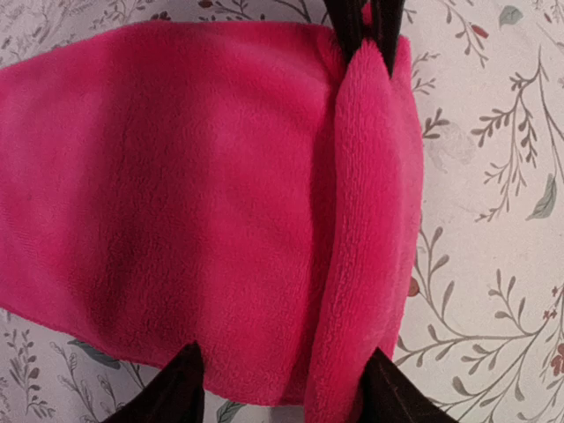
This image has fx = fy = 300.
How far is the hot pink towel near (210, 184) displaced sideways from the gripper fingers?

2.6 cm to the left.

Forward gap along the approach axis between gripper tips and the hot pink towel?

3.7 cm.

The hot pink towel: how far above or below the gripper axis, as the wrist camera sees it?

4.9 cm up.

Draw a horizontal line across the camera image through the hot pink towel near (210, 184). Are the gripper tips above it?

No.

